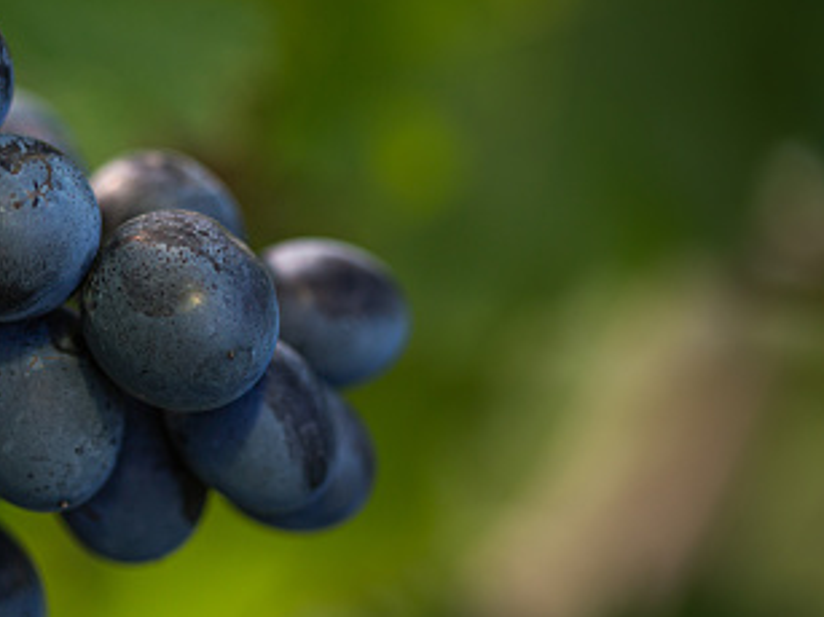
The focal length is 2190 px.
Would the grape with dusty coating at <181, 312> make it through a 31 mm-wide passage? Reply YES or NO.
YES.
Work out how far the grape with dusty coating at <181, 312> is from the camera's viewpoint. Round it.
Maybe 0.18 m.
